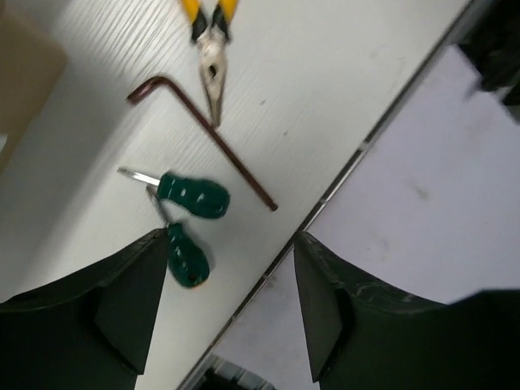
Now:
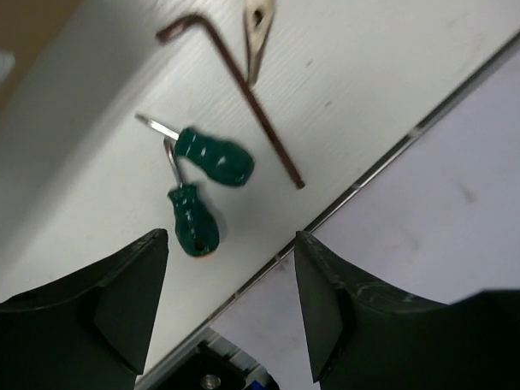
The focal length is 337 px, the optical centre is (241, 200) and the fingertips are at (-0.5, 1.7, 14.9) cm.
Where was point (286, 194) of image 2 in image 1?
[263, 218]
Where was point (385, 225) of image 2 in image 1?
[355, 231]
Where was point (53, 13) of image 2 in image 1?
[37, 93]
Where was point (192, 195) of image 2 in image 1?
[178, 232]
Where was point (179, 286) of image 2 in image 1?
[178, 320]
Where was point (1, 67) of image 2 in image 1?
out of view
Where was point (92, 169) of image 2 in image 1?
[84, 224]
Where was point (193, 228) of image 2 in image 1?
[184, 262]
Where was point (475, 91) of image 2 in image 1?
[406, 105]
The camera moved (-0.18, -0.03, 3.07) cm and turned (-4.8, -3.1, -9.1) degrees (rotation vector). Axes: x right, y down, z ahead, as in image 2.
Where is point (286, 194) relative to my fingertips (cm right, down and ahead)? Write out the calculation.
Same point in image 1: (263, 218)
Lens distortion: small
Corrected for the turn = (263, 218) rotated by (4.8, 3.1, 9.1) degrees = (280, 195)
Parallax in x = 280 − 286 = -6 px, too small to triangulate
Estimated depth ≈ 29.2 cm
Right of the camera = (x − centre x) × depth / focal length = (286 − 241) × 29.2 / 337 = 3.9 cm
Down from the camera = (y − centre y) × depth / focal length = (194 − 200) × 29.2 / 337 = -0.5 cm
From the fingertips = (right, down, depth) − fingertips = (3.9, -0.5, 29.2) − (-0.5, 1.7, 14.9) = (4.4, -2.2, 14.3) cm
Would closing now pinch that exact spot? no
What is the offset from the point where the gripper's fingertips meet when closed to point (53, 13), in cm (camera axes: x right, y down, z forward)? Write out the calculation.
Same point in image 1: (37, 93)
Lens distortion: small
Corrected for the turn = (37, 93) rotated by (4.8, 3.1, 9.1) degrees = (76, 35)
Parallax in x = 76 − 53 = 23 px
Pixels from centre = 76 − 241 = -165 px
Depth = (focal length × move right − pixels from centre × move ahead) / parallax = (337 × (-0.18) − (-165) × 3.07) / 23 = (-60.66 − (-506.55)) / 23 = 445.89 / 23 = 19.4 cm
Right of the camera ≈ -11.0 cm
Down from the camera ≈ -10.9 cm
From the fingertips = (right, down, depth) − fingertips = (-11.0, -10.9, 19.4) − (-0.5, 1.7, 14.9) = (-10.5, -12.6, 4.5) cm
Would closing now pinch that exact spot? no
